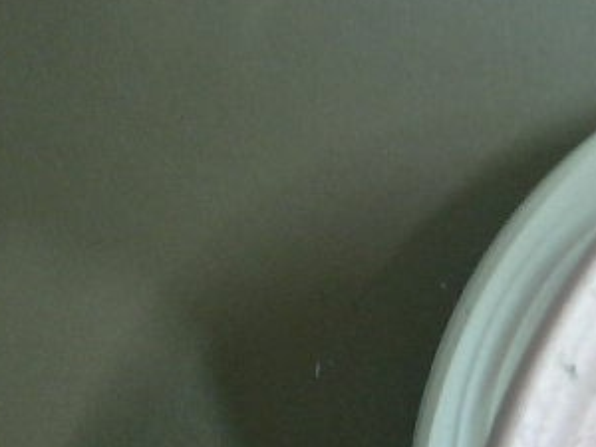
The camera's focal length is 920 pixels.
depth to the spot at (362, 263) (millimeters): 234
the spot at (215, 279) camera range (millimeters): 226
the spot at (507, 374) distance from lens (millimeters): 230
